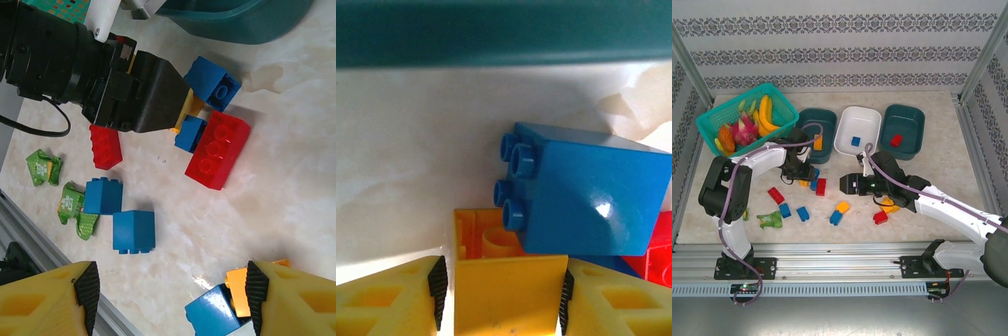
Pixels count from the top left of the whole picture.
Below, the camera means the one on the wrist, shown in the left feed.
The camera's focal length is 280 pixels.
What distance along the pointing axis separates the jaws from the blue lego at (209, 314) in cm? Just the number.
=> 7.0
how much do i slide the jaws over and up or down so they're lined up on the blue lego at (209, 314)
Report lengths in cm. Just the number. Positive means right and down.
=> 2.8, 11.6
